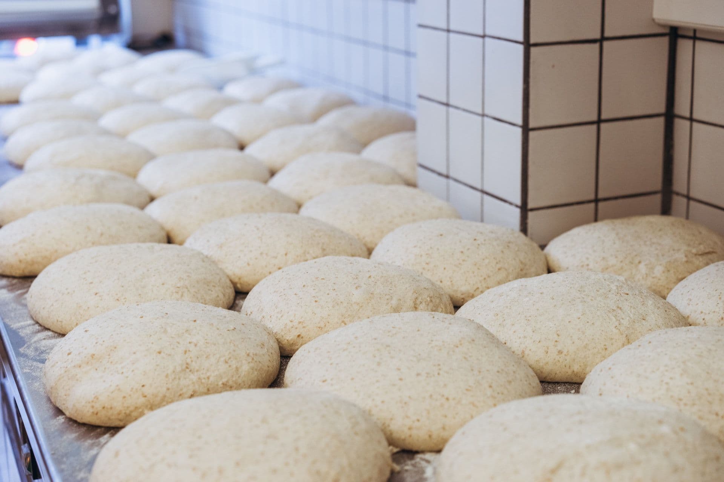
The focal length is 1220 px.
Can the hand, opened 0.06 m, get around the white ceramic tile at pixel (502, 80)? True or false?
false
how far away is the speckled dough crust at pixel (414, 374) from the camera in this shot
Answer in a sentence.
The distance between the lens and the speckled dough crust at pixel (414, 374) is 137.7 cm.
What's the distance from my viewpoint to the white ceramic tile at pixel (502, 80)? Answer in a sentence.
In this image, the depth of the white ceramic tile at pixel (502, 80) is roughly 180.8 cm.
